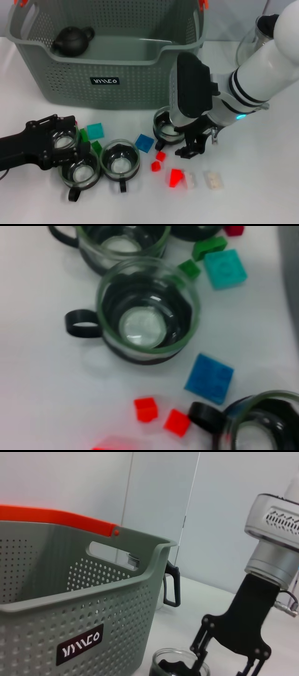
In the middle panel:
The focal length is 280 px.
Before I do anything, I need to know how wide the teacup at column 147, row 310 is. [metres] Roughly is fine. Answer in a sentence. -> The width across the teacup at column 147, row 310 works out to 0.07 metres.
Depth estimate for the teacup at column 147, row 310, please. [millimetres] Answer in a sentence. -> Seen from the camera, the teacup at column 147, row 310 lies at a depth of 246 millimetres.
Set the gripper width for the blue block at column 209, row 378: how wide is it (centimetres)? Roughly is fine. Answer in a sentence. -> Width-wise, the blue block at column 209, row 378 comes in at 3 centimetres.
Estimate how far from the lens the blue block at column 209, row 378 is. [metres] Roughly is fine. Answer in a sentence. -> In camera coordinates, the blue block at column 209, row 378 has a depth of 0.23 metres.
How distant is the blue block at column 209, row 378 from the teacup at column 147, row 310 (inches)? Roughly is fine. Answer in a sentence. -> The teacup at column 147, row 310 and the blue block at column 209, row 378 sit about 3 inches from each other.
